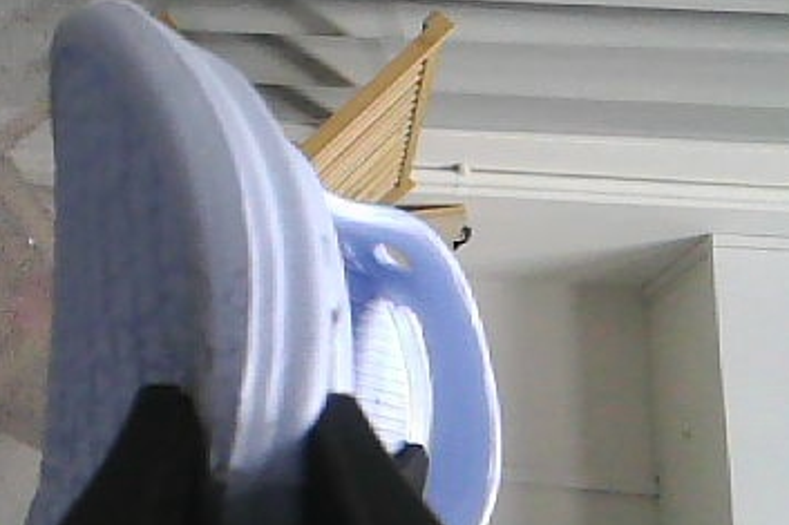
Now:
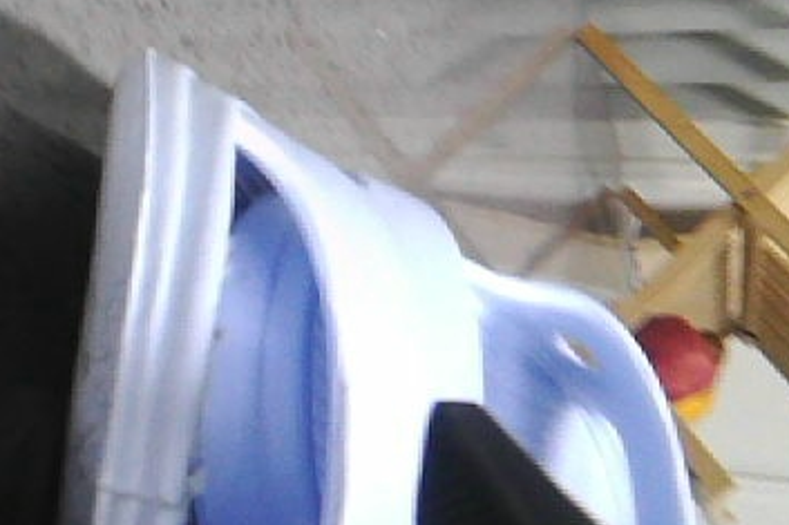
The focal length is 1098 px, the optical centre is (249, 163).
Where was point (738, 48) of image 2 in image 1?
[294, 52]
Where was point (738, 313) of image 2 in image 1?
hidden
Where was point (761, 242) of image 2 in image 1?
hidden
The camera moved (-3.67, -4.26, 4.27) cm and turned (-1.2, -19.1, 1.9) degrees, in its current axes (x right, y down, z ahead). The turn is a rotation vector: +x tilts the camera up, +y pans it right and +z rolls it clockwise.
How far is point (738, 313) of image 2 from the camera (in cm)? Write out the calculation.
Same point in image 1: hidden, so can't triangulate
Depth: about 108.5 cm
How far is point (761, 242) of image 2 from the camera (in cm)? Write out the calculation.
Same point in image 1: hidden, so can't triangulate
Depth: about 88.1 cm
